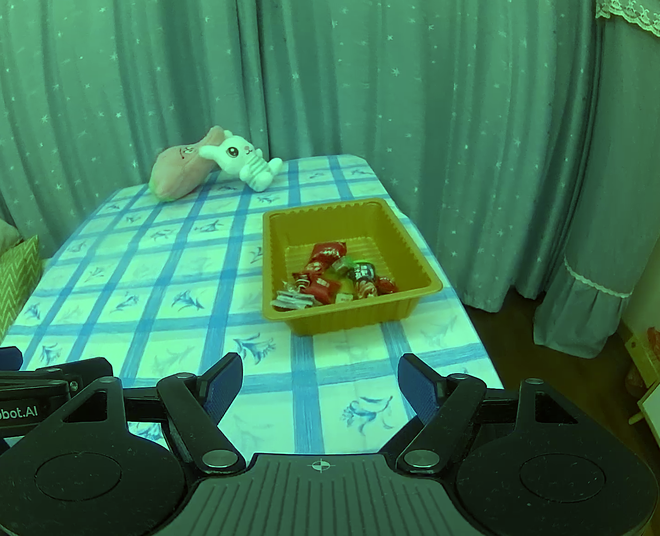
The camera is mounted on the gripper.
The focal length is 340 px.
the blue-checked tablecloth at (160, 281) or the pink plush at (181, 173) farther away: the pink plush
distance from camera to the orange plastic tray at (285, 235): 58.9 centimetres
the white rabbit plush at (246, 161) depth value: 75.7 centimetres
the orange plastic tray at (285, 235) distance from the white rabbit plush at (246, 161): 27.9 centimetres
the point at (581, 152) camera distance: 104.0 centimetres
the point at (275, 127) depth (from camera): 96.6 centimetres
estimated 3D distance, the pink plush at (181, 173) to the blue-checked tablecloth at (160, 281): 33.2 centimetres
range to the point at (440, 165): 114.1 centimetres
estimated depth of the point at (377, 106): 97.9 centimetres
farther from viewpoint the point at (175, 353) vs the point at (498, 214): the point at (498, 214)
